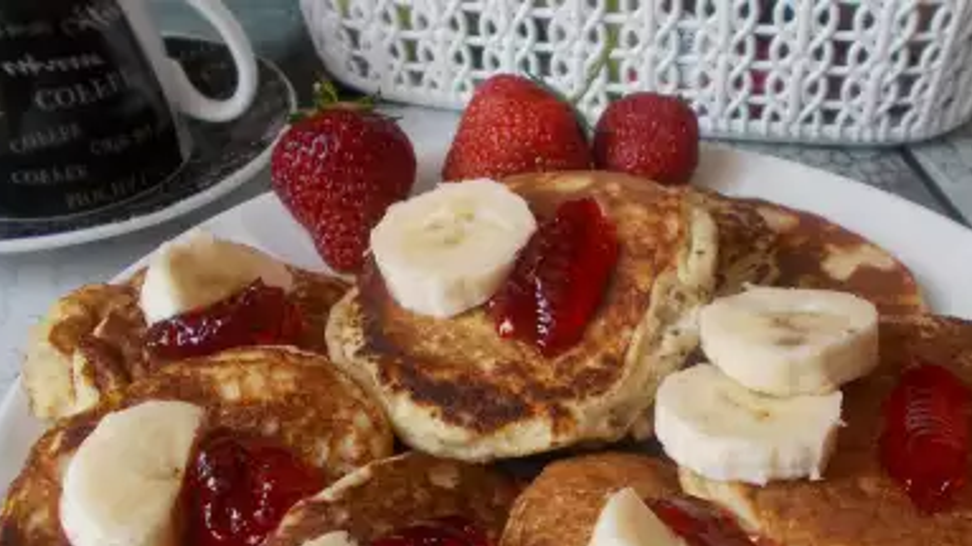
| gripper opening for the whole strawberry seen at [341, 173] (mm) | 32 |
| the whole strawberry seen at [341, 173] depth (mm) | 425 |
